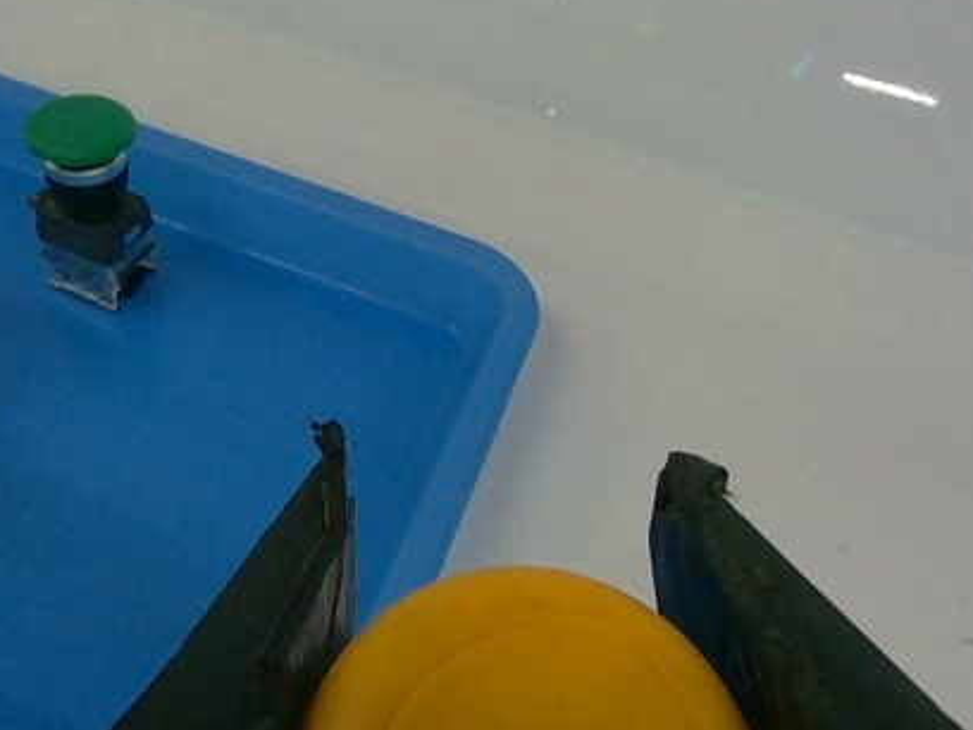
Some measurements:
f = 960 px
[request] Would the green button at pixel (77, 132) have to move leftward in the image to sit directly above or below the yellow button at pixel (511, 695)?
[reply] no
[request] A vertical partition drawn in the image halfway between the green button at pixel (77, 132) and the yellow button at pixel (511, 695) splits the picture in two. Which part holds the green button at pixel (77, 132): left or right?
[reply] left
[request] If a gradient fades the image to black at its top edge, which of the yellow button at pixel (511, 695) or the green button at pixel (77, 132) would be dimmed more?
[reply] the green button
